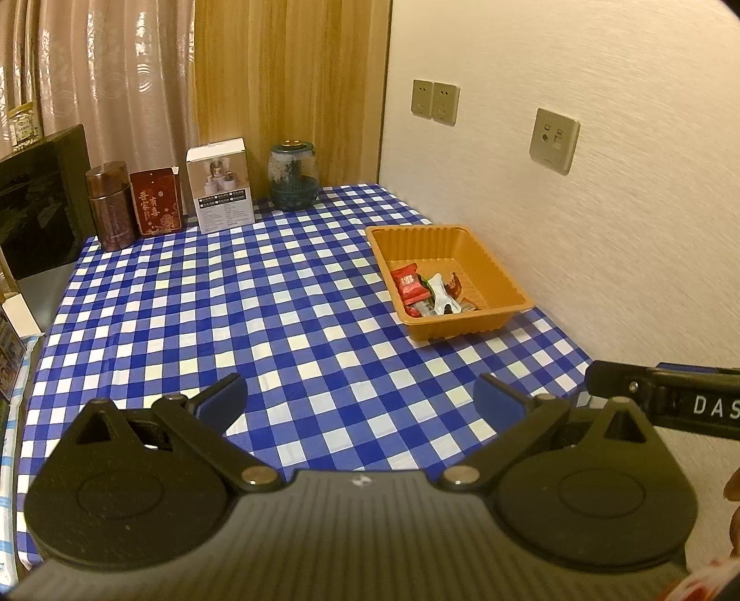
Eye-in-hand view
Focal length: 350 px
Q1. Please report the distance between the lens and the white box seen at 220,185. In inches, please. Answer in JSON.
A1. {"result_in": 27.3}

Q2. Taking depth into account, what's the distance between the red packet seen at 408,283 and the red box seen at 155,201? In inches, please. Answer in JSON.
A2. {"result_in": 23.4}

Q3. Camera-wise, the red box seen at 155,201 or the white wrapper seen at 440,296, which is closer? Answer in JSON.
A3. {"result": "white wrapper"}

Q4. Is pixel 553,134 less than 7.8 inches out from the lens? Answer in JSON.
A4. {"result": false}

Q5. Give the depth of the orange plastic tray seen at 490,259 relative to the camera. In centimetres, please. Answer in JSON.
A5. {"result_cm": 58.0}

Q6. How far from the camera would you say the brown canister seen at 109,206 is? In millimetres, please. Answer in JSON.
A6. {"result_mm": 609}

